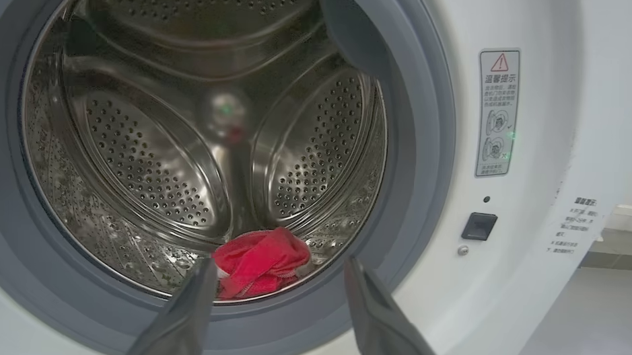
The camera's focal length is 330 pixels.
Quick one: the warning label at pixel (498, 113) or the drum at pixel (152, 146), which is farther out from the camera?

I'd go with the drum.

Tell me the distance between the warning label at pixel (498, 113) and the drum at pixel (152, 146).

Best guess: 45.5 centimetres.

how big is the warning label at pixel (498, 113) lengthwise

About 8.1 centimetres.

